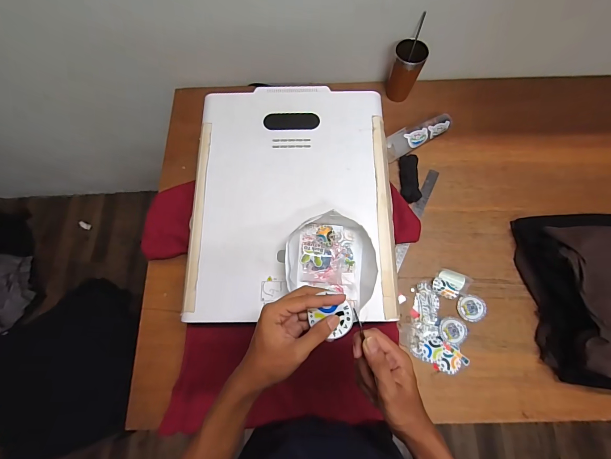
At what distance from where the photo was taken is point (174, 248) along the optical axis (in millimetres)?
761

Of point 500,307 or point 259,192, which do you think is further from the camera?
point 500,307

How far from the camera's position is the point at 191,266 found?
58.9 centimetres

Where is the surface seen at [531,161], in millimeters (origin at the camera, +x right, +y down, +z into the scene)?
(615, -184, 834)

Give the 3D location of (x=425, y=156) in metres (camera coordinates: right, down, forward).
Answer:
(0.330, -0.200, 0.839)

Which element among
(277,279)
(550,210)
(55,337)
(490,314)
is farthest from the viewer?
(55,337)

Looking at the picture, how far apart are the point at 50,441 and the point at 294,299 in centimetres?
157.4

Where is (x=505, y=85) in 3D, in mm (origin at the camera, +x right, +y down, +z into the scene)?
(603, -433, 923)

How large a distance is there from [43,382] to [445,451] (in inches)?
61.83

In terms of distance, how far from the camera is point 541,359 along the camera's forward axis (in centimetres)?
67.3

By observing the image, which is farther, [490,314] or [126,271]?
[126,271]

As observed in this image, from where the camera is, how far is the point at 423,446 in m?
0.35

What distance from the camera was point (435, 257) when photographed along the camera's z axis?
2.460ft

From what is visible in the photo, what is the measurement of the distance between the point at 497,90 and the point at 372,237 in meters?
0.70

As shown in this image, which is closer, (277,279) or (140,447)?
(277,279)

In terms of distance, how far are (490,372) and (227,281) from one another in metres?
0.60

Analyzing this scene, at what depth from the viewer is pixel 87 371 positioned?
1338 mm

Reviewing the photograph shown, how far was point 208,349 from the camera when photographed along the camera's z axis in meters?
0.65

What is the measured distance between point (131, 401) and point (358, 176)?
680 millimetres

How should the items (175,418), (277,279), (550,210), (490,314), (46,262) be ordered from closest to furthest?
(277,279)
(175,418)
(490,314)
(550,210)
(46,262)

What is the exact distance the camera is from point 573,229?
0.68m

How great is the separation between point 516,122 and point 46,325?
1835mm

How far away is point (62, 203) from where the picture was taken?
1737mm
